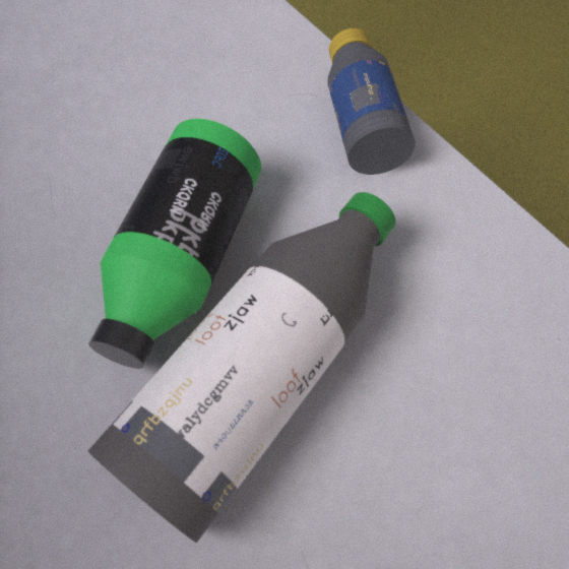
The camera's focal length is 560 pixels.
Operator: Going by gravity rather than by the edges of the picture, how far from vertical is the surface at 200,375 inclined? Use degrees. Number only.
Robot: 80
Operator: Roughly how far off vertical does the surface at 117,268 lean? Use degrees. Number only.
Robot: 51
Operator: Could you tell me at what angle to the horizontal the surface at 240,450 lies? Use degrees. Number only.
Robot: 56
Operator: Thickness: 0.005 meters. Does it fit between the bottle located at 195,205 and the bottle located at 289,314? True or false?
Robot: true
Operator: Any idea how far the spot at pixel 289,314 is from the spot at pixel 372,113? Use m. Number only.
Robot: 0.156
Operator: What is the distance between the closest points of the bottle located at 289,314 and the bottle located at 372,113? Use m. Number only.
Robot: 0.042
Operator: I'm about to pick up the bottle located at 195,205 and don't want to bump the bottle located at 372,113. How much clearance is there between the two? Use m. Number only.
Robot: 0.057
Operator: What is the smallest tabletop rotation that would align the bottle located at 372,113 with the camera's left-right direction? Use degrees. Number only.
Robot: 81
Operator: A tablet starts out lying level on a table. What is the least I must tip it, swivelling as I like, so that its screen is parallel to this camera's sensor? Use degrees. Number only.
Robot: 28
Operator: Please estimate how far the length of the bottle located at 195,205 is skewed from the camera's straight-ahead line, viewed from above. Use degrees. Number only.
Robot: 19
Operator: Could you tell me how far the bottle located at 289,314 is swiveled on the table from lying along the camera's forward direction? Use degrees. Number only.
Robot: 37
